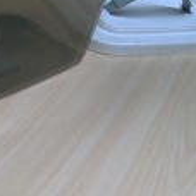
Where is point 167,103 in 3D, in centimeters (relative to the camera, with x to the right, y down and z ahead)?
(6.3, 0.6, 36.7)

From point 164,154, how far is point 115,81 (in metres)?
0.098

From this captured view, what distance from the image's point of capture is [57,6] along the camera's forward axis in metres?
0.303

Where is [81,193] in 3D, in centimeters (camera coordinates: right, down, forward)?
(-1.1, 6.5, 25.5)

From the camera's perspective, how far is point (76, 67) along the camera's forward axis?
0.382 metres

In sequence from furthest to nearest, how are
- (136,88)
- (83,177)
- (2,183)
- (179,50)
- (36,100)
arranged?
(179,50) > (136,88) > (36,100) > (83,177) > (2,183)

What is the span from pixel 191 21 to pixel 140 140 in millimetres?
231

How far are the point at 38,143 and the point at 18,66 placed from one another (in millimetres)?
69

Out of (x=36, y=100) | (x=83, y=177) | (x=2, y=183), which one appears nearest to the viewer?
(x=2, y=183)

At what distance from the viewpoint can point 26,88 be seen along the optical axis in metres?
0.334

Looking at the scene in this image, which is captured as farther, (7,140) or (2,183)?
(7,140)

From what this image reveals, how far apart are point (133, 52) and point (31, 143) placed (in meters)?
0.187

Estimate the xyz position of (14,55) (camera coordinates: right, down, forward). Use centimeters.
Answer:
(-6.7, -3.4, 29.6)

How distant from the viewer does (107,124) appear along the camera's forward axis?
32.1 centimetres

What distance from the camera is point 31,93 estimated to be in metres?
0.330

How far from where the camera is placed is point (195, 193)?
0.283 m

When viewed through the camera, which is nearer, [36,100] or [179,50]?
[36,100]

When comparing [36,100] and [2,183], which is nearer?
[2,183]

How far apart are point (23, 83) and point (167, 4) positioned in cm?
27.2

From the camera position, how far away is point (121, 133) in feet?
1.040

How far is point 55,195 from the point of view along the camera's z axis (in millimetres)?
248

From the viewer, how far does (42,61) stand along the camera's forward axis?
0.329m

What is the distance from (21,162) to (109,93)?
0.412ft
